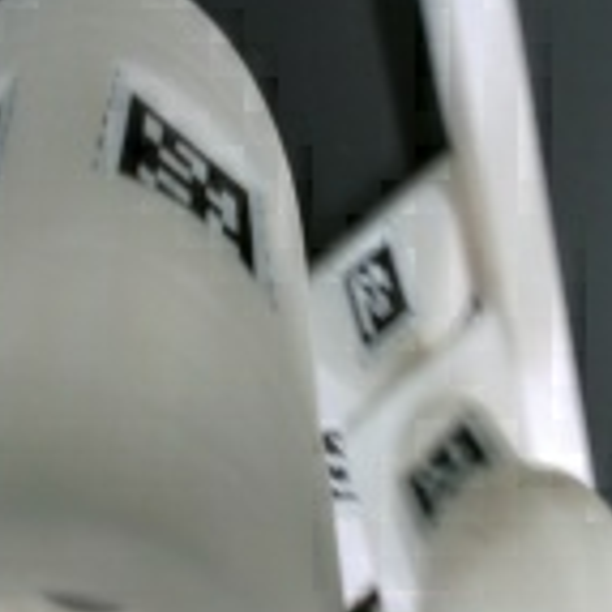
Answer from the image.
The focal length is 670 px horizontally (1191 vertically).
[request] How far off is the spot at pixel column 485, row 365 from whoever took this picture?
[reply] ~22.2cm
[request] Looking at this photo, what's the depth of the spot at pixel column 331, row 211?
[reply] ~26.9cm
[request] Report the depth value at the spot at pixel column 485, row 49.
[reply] ~23.7cm
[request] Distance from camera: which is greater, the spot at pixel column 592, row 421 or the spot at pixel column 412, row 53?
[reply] The spot at pixel column 592, row 421
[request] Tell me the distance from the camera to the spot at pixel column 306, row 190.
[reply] ~26.6cm
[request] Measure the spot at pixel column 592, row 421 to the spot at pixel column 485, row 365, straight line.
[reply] ~11.2cm
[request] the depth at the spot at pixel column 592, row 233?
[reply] ~29.3cm
